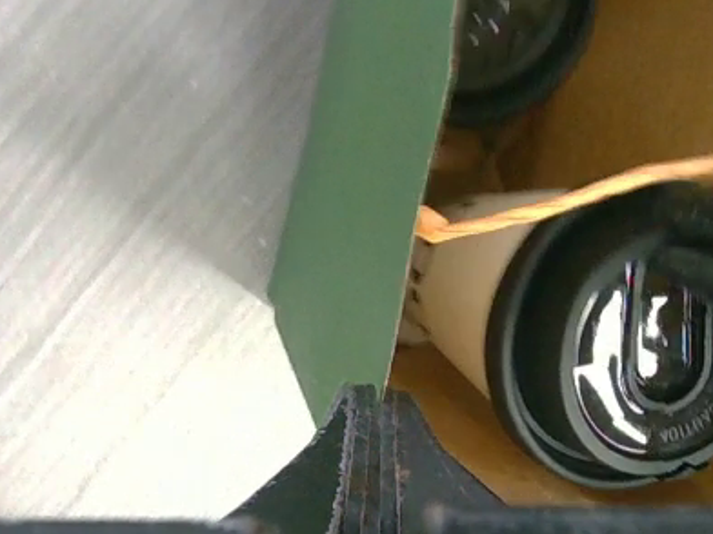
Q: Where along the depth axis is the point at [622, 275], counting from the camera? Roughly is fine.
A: 17 centimeters
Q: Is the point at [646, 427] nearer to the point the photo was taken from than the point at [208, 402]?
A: yes
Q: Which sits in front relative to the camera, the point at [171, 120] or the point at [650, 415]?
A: the point at [650, 415]
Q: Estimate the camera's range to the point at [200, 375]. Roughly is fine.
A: 39 centimeters
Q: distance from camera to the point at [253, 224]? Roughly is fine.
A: 38 centimeters
